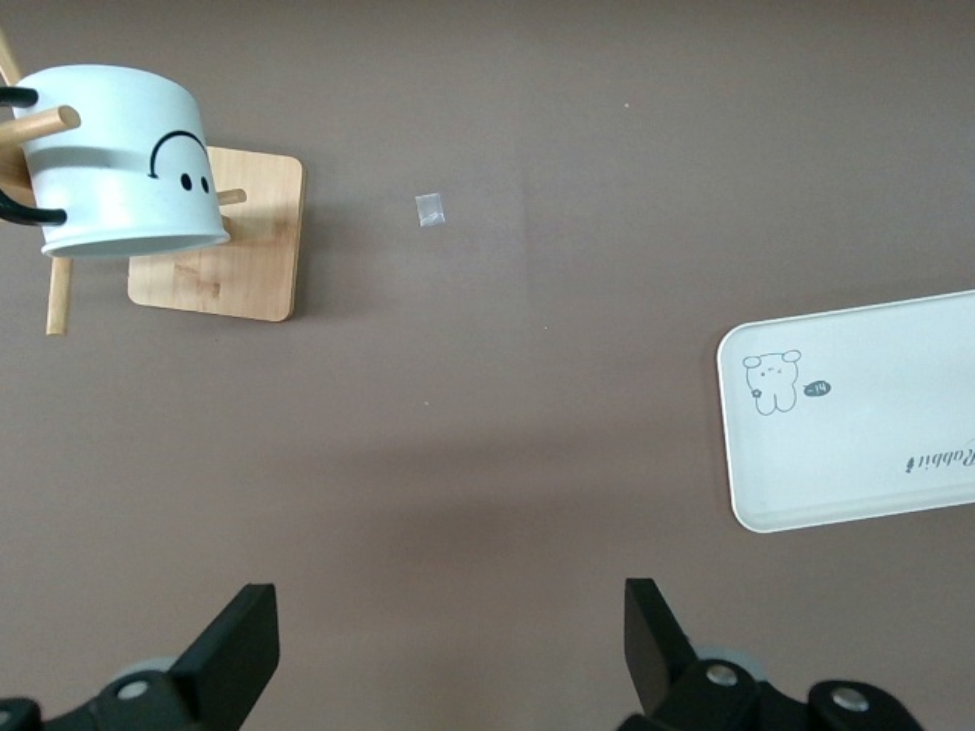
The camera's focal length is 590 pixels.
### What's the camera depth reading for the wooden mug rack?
It's about 572 mm away.

